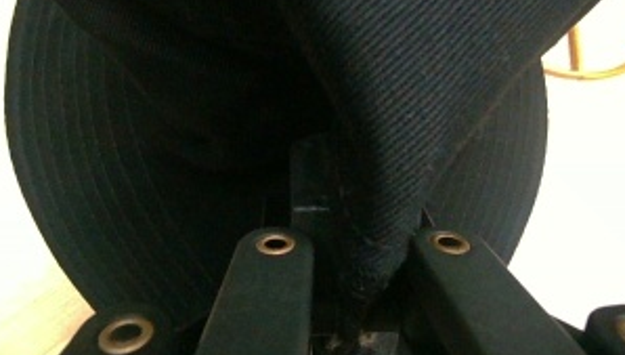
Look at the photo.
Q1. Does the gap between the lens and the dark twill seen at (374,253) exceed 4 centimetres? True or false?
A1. True.

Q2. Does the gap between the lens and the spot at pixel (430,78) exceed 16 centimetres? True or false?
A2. False.

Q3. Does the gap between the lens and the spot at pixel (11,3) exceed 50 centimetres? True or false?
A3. False.

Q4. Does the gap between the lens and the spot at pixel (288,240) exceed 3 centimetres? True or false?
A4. True.

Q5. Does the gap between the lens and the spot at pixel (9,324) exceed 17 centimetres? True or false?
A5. True.

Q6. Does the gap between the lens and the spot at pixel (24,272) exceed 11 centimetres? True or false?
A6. True.

